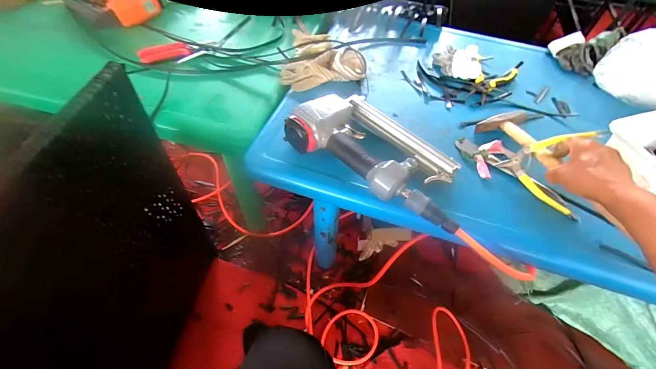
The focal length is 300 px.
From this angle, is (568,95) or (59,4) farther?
(59,4)

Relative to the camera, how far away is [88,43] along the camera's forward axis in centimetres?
63.4

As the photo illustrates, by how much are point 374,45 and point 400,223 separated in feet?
1.585

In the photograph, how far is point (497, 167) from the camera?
1.543 ft

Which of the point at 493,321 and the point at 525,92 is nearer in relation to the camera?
the point at 525,92

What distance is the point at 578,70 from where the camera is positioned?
66.1 cm

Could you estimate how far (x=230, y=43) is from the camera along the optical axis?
26.82 inches

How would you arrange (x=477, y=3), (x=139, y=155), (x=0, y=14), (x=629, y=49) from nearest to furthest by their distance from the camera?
(x=139, y=155)
(x=629, y=49)
(x=0, y=14)
(x=477, y=3)

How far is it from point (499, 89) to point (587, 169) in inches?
11.67

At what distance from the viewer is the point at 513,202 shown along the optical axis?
448 millimetres

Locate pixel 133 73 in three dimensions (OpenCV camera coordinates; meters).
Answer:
(-0.373, -0.212, 0.566)

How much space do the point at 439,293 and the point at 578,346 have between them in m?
0.355

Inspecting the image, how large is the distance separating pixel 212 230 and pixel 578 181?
897 millimetres

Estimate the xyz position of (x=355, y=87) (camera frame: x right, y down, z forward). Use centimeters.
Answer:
(5.5, -19.3, 58.5)

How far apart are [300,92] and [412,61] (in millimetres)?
268

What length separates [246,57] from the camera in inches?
25.66

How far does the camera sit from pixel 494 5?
1.548 m

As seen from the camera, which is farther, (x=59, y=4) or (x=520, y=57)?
(x=59, y=4)

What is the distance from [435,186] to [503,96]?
27.6cm

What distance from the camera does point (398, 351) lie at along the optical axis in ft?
2.453

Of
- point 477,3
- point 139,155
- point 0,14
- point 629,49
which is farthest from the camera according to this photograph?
point 477,3

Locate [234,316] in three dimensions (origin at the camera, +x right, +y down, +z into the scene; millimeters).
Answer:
(-246, 348, 780)

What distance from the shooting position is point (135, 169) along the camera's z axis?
44.7 cm
